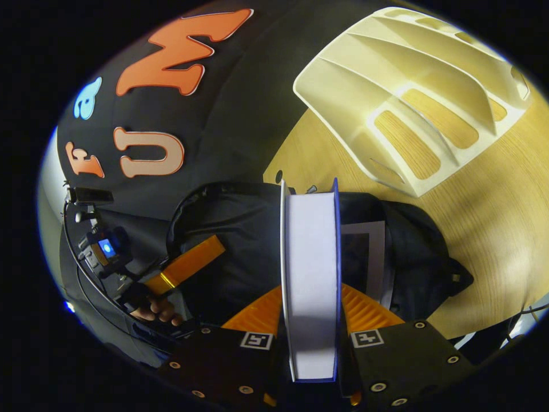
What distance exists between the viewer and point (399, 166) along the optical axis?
0.794ft

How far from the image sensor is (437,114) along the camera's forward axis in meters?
0.166

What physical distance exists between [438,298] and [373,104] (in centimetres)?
39.6

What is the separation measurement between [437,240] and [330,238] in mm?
182

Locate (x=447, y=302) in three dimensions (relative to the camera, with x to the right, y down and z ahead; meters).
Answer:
(0.230, 0.155, 0.133)

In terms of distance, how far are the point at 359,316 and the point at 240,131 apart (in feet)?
2.167

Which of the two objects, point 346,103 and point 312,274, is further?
point 346,103

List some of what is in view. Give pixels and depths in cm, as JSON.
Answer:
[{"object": "book", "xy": [310, 269], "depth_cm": 10.9}, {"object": "schoolbag", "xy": [230, 252], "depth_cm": 24.3}, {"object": "bookshelf", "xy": [413, 98], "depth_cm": 20.4}]

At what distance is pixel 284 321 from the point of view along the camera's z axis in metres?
0.091

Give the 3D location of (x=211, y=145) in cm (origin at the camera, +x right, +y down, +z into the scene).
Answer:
(-24.0, -25.0, 62.0)

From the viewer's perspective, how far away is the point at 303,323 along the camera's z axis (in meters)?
0.099

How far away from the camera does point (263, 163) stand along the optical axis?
31.43 inches

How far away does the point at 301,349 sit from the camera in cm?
9.3

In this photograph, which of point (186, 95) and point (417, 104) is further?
point (186, 95)

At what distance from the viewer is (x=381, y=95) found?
0.832 ft

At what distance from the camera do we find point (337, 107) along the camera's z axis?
0.906 feet

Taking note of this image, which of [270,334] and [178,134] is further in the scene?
[178,134]

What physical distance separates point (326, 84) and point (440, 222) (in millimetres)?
310
